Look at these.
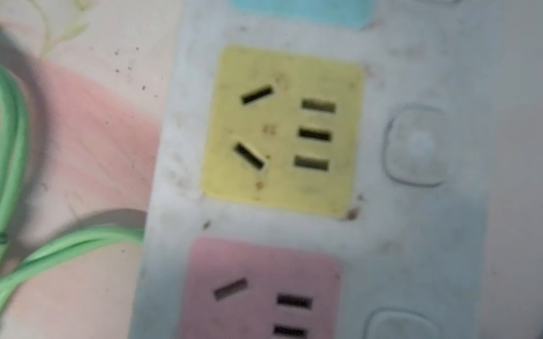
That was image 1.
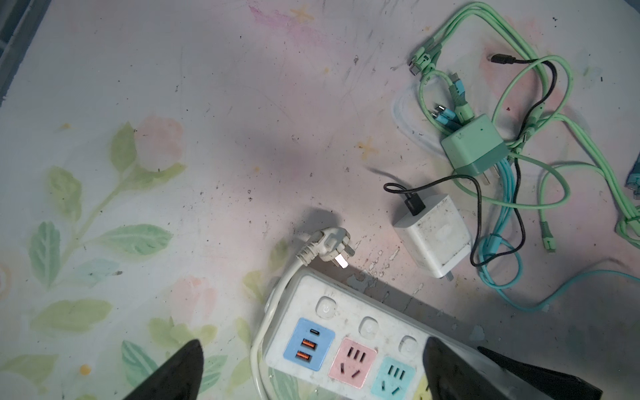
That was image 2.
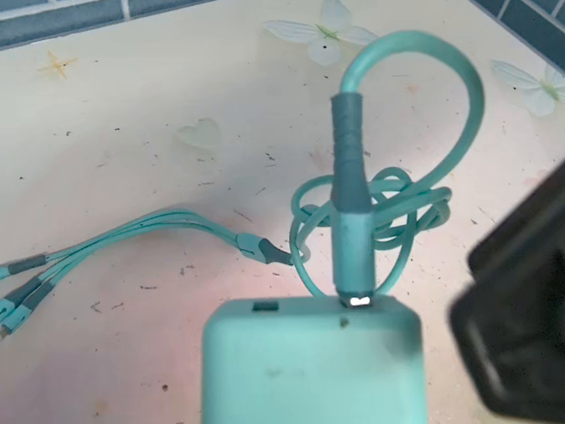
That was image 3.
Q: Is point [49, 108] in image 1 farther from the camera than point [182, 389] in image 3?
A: no
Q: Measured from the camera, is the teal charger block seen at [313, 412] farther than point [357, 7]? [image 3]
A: no
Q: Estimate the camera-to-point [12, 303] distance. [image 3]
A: 26.4 centimetres
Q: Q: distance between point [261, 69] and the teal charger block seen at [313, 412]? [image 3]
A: 37.0 centimetres
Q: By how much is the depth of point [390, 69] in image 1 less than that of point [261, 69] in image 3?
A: 33.3 centimetres
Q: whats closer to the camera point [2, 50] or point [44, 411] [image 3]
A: point [44, 411]
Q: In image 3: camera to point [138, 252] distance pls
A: 29.3 centimetres
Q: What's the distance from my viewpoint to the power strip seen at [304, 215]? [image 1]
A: 6.9 centimetres
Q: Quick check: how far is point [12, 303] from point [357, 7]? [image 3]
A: 41.9 centimetres
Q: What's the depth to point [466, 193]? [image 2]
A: 25.3 centimetres
